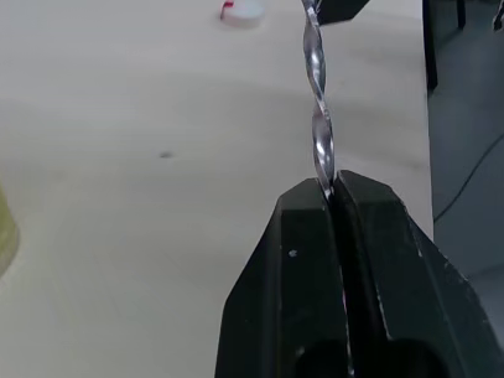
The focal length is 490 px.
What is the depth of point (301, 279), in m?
0.064
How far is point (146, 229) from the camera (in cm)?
26.3
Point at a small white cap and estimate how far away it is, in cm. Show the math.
Location: (242, 13)
Edge pixels: (221, 13), (264, 13)
Apparent size = 264 - 221 = 43 px
Actual size ≈ 3.8 cm
Depth = focal length * actual size / apparent size = 490 * 3.8 / 43 = 43.3 cm
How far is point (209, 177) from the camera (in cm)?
29.3
